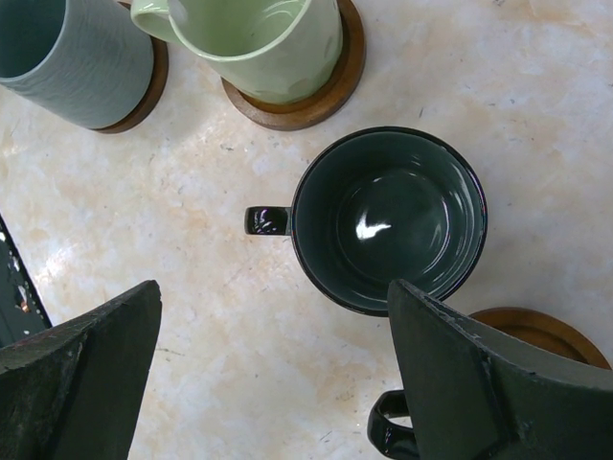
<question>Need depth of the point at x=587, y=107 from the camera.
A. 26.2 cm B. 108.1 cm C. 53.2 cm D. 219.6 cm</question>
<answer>A. 26.2 cm</answer>
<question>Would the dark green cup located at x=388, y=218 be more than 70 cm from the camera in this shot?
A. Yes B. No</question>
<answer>B. No</answer>
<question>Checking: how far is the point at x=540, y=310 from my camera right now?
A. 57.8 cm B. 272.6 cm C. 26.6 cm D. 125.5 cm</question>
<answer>C. 26.6 cm</answer>
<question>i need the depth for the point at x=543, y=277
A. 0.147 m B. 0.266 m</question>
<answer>B. 0.266 m</answer>
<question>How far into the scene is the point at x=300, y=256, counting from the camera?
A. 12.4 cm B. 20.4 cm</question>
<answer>B. 20.4 cm</answer>
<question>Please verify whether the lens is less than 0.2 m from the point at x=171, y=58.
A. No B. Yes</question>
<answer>A. No</answer>
